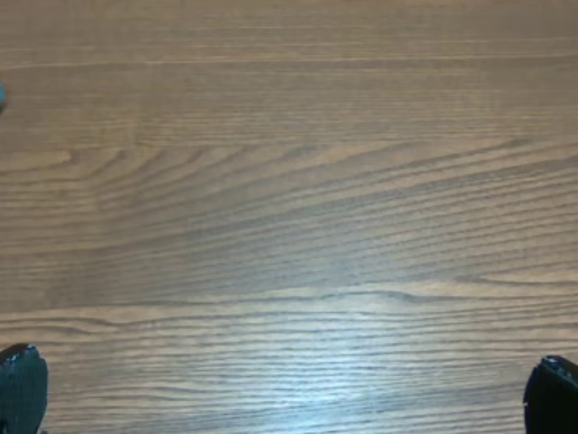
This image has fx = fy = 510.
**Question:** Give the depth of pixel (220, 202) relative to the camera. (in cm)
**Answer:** I'd say 36.9 centimetres.

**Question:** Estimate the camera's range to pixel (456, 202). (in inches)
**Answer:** About 15.4 inches from the camera.

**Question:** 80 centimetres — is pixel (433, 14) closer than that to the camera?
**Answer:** yes

